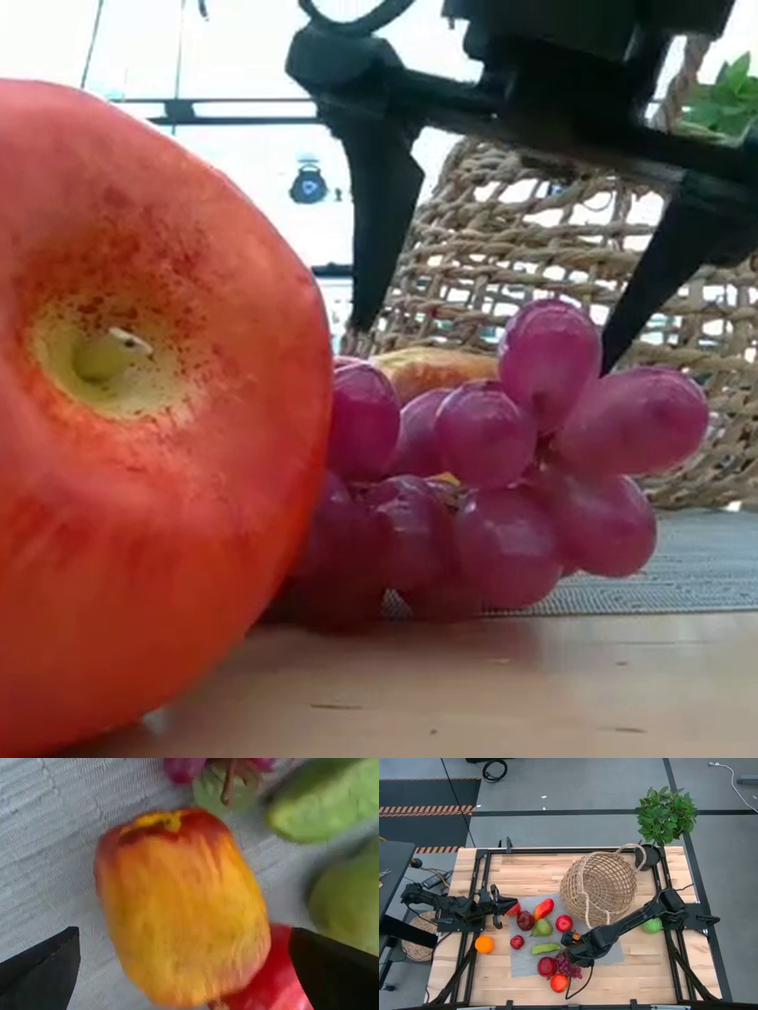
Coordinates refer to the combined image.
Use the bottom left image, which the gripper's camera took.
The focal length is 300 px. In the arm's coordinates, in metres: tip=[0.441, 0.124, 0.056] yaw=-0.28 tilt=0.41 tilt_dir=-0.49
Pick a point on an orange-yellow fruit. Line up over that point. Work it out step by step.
Orange-yellow fruit: pixel (180, 904)
Spot straight below the gripper: (190, 937)
Error right in the picture ≈ -0.004 m
Error up in the picture ≈ 0.012 m
Picture right, in the arm's axes = (cos(yaw), sin(yaw)) = (cos(-0.28), sin(-0.28)) = (0.961, -0.276)
Picture up, in the arm's axes = (-sin(yaw), cos(yaw)) = (0.276, 0.961)
Move = error right × picture right + error up × picture up = -0.004 × (0.961, -0.276) + 0.012 × (0.276, 0.961) = (-0.001, 0.013) m
Goal = tip + move = (0.441, 0.124) + (-0.001, 0.013) = (0.440, 0.137) m
Length of the move = √((-0.001)² + 0.013²) = 0.013 m
Lined up before moving (within 0.02 m)? 0.013 < 0.02, so yes
